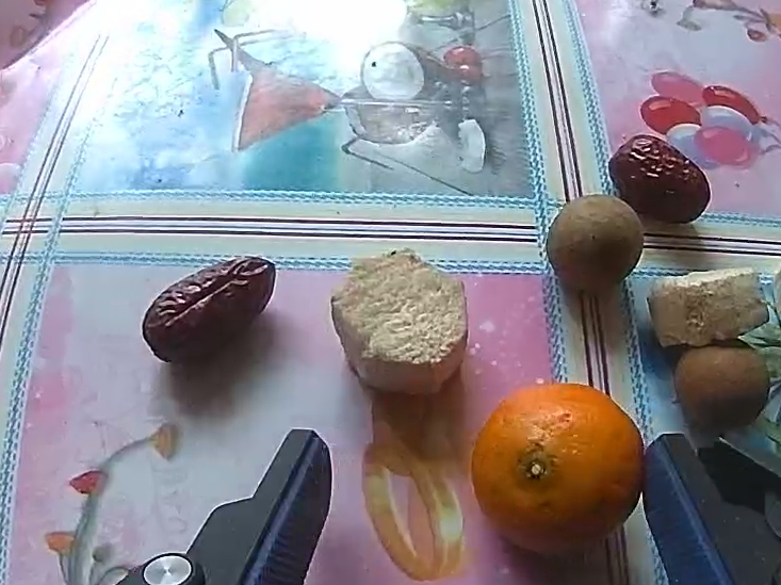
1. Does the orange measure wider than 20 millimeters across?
Yes
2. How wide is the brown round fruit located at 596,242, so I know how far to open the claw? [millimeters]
23 millimeters
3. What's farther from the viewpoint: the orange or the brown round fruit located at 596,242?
The brown round fruit
